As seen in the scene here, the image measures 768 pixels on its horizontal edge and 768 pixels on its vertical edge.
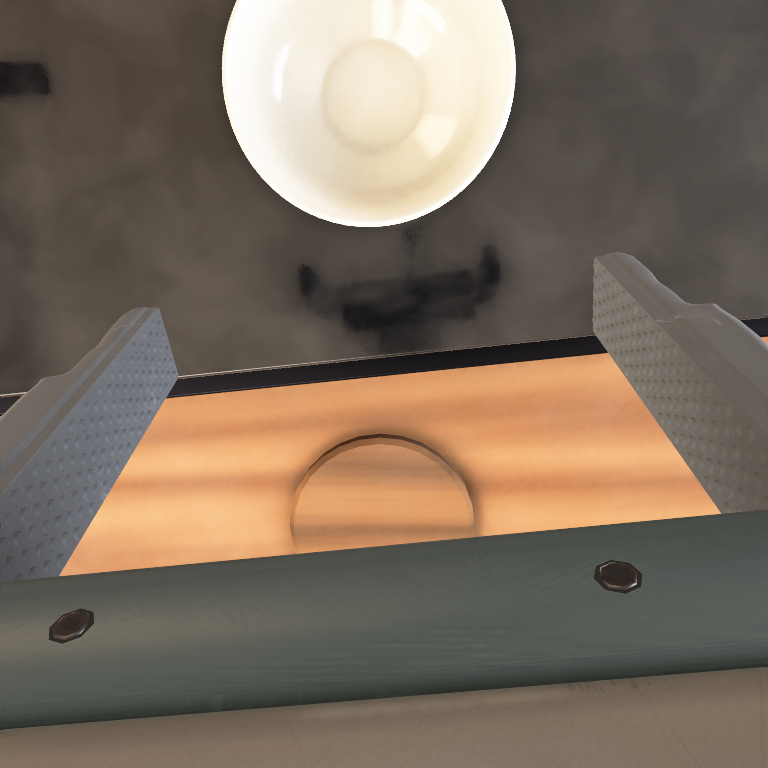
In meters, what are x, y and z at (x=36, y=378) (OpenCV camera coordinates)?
(-0.190, -0.003, 0.375)

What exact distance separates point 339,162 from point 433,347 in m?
0.105

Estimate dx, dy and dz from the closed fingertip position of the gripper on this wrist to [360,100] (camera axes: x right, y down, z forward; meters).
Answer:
(-0.009, -0.117, 0.124)

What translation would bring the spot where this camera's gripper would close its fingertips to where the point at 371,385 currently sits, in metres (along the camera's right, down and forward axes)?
(-0.005, 0.021, 0.190)

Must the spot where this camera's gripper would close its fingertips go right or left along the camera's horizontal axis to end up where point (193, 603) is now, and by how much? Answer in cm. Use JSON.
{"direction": "left", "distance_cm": 1.9}

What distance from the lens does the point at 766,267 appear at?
347 millimetres

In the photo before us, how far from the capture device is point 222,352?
368mm

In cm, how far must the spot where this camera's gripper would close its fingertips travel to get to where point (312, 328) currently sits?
16.0

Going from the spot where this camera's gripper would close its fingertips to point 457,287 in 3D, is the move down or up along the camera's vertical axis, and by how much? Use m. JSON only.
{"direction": "up", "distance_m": 0.030}

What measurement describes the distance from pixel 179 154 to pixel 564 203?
0.196 m

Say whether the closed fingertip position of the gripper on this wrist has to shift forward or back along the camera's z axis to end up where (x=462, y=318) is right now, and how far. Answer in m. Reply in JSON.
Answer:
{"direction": "forward", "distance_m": 0.152}

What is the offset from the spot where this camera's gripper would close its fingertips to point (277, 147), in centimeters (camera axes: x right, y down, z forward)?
(-4.8, -9.1, 11.3)

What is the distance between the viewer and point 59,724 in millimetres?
66

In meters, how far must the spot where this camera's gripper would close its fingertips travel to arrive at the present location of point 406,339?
0.156

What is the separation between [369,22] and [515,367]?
0.634ft

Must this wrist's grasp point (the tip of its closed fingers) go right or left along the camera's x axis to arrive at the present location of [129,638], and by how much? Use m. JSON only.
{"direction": "left", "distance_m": 0.025}

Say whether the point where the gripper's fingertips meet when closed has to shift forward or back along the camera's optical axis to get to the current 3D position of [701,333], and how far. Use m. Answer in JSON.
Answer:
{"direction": "back", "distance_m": 0.065}

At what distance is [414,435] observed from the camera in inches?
15.85

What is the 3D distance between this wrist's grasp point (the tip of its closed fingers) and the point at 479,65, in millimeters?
168

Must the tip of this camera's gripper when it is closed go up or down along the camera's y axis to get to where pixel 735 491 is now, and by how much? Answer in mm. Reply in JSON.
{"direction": "down", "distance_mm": 39}
